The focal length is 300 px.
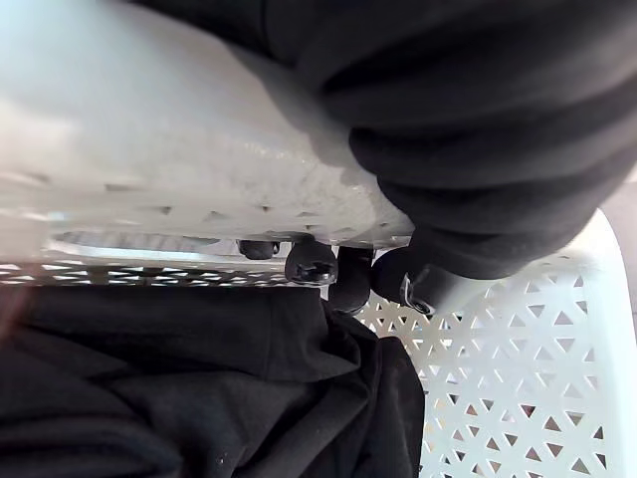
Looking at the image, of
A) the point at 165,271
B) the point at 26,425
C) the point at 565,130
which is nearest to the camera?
the point at 565,130

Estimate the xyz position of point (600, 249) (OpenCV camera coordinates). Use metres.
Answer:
(0.106, 0.000, 0.117)

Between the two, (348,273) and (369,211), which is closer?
(369,211)

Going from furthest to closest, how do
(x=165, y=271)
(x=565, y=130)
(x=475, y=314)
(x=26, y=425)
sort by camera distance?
(x=475, y=314) → (x=165, y=271) → (x=26, y=425) → (x=565, y=130)

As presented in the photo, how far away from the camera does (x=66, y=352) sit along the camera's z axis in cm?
9.3

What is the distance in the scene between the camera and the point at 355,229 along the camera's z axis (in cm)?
10.1

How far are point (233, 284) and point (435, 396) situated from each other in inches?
5.28

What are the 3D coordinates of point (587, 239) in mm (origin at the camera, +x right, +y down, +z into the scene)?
(97, -3, 112)

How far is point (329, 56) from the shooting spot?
0.151 ft

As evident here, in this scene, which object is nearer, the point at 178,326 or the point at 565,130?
the point at 565,130

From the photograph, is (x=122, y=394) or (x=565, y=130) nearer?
(x=565, y=130)

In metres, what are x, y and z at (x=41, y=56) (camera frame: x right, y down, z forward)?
(-0.038, -0.025, 0.039)

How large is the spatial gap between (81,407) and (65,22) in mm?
90

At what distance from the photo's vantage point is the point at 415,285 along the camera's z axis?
112mm

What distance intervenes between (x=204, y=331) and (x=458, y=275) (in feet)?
0.318

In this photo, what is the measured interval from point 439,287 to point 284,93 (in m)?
0.077

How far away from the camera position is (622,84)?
0.043 m

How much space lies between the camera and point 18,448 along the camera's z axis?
0.229ft

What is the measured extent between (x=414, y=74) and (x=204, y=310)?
114 mm

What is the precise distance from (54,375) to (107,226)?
4.8 cm

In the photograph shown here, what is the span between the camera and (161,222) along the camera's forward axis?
0.249ft

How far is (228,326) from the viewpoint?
0.407 feet

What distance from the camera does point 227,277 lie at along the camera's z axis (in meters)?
0.128
